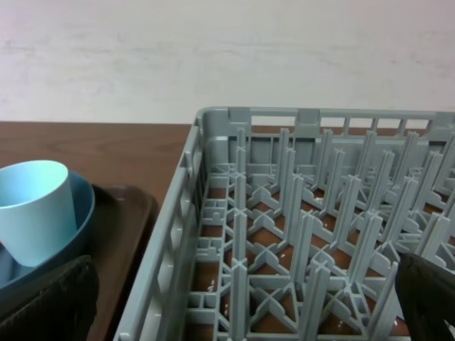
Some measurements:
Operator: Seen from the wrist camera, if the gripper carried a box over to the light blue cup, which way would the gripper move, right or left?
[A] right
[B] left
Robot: [B]
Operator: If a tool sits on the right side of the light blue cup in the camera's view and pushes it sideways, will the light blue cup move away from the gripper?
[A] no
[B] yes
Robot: [B]
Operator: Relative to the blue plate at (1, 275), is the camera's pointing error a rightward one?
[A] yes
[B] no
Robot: [A]
